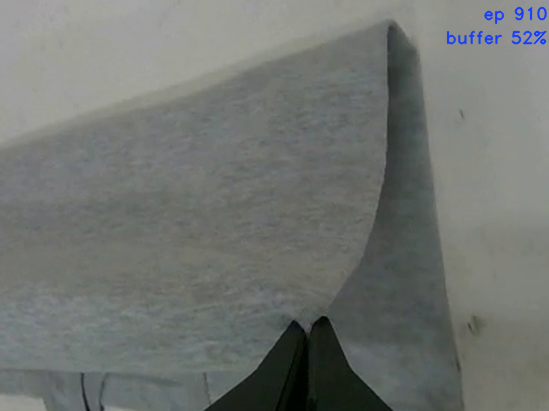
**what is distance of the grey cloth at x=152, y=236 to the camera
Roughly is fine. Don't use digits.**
Twenty-eight centimetres

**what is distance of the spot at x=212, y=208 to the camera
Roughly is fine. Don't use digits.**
Twenty-seven centimetres

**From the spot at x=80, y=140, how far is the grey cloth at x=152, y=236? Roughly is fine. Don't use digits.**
Ten centimetres

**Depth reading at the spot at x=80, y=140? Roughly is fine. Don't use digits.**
Thirty-five centimetres

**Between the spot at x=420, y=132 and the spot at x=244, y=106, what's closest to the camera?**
The spot at x=420, y=132

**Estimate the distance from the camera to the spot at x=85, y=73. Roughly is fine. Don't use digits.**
Thirty-five centimetres

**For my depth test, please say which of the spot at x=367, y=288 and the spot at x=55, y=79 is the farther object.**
The spot at x=55, y=79

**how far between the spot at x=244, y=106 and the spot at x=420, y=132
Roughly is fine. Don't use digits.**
Nine centimetres

